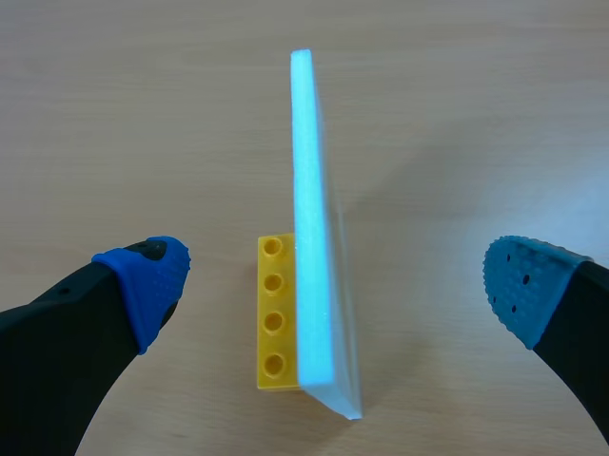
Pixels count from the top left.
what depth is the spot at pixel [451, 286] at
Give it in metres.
0.166 metres
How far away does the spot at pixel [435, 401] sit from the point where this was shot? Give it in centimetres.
14.8 centimetres
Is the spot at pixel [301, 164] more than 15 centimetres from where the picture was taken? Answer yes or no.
no
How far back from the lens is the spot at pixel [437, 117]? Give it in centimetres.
20.7 centimetres
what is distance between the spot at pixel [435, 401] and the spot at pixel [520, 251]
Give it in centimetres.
8.3 centimetres
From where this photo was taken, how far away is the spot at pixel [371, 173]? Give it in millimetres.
198 millimetres
